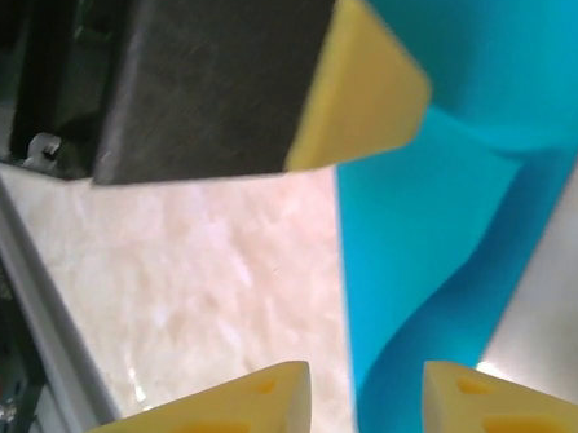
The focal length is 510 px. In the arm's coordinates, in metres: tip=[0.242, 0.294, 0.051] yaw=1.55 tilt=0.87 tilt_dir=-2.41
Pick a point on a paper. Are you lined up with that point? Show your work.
Paper: at (470, 265)
Where the gripper would land if lowered straight down: (475, 354)
Gap right in the image ~ 0.000 m
Gap up in the image ~ 0.021 m
Image right, in the arm's axes = (cos(yaw), sin(yaw)) = (cos(1.55), sin(1.55)) = (0.021, 1.000)
Image up, in the arm's axes = (-sin(yaw), cos(yaw)) = (-1.000, 0.021)
Move = gap right * image right + gap up * image up = 0.000 * (0.021, 1.000) + 0.021 * (-1.000, 0.021) = (-0.021, 0.000) m
Target = tip + move = (0.242, 0.294) + (-0.021, 0.000) = (0.221, 0.294) m
Length of the move = sqrt((-0.021)**2 + 0.000**2) = 0.021 m
Lined up (within 0.02 m)? 0.021 >= 0.02, so no
